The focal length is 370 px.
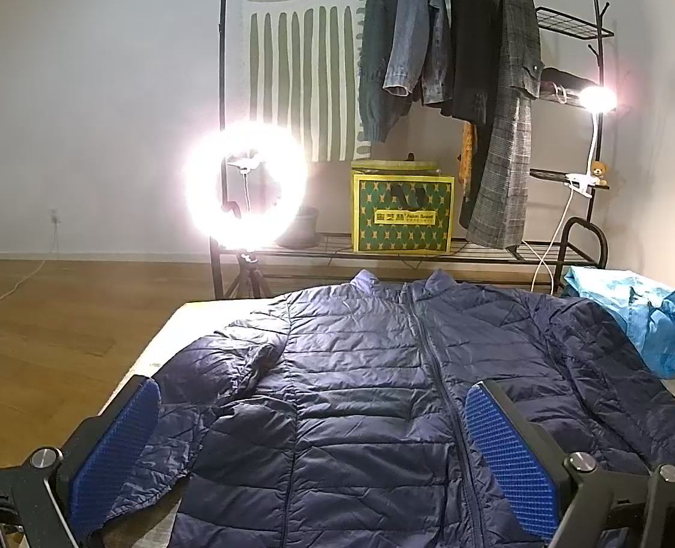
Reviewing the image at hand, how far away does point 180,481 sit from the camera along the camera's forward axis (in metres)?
0.35

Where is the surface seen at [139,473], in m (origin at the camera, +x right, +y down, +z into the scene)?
(-0.227, 0.235, 0.345)

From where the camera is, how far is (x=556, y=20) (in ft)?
3.05

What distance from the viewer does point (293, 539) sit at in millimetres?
280

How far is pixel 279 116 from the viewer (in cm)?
112.4

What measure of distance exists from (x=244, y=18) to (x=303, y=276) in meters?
1.00

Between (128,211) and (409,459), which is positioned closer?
(409,459)

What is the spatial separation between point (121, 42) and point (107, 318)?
1.31 m

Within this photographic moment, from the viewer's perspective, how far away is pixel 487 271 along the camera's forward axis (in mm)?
1562

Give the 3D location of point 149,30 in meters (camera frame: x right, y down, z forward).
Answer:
(-0.845, -1.142, 1.293)

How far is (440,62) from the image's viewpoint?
34.22 inches

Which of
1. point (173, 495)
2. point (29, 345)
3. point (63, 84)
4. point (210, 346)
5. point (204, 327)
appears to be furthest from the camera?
point (63, 84)

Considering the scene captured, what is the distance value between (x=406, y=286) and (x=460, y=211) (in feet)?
2.07

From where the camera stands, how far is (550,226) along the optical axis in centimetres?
164.1

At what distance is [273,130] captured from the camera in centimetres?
76.6

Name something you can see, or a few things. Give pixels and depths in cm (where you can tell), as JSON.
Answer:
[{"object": "navy quilted puffer jacket", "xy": [368, 425], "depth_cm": 41.0}, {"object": "ring light", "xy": [246, 184]}]

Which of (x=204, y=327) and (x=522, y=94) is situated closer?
(x=204, y=327)

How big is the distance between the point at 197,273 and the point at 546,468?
1.73 meters
